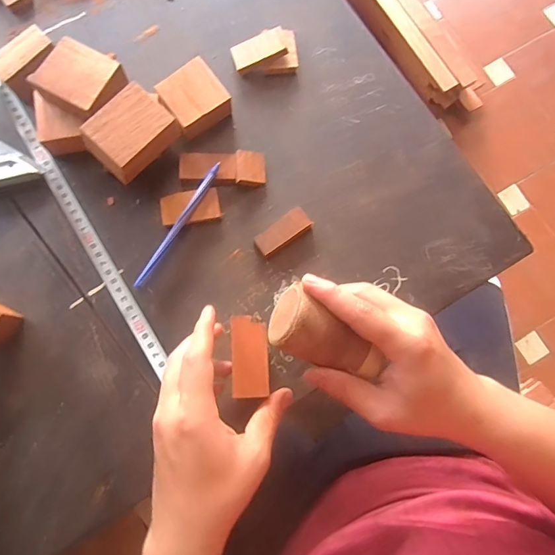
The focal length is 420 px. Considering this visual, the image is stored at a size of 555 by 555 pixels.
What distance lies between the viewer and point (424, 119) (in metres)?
0.432

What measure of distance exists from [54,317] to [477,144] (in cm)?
140.6

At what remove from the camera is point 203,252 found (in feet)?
1.310

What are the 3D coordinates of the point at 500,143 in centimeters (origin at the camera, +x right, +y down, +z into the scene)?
(72.0, -43.8, 140.4)

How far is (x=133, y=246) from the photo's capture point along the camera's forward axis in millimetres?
394

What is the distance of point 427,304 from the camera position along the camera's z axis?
1.307 ft

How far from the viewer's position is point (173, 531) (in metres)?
0.272

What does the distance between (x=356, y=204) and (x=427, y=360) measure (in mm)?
182

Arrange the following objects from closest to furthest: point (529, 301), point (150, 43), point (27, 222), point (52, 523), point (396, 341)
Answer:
point (396, 341), point (52, 523), point (27, 222), point (150, 43), point (529, 301)

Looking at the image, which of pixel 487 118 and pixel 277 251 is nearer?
pixel 277 251

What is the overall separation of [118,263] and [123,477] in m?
0.189

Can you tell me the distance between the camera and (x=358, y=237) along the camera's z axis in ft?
1.342

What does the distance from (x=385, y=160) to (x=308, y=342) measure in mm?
227

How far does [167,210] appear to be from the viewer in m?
0.394

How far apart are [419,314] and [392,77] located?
0.269 metres

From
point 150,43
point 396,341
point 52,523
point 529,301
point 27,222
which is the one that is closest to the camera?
point 396,341

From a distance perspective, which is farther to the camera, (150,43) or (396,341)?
(150,43)

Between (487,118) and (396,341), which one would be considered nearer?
(396,341)

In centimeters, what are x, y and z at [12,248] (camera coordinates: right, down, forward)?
(-25.2, -2.9, 38.8)

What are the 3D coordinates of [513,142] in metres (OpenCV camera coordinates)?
(0.762, -0.443, 1.410)

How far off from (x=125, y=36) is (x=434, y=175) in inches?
13.83

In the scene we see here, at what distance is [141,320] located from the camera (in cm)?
38.3

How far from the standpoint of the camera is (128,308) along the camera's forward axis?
382mm
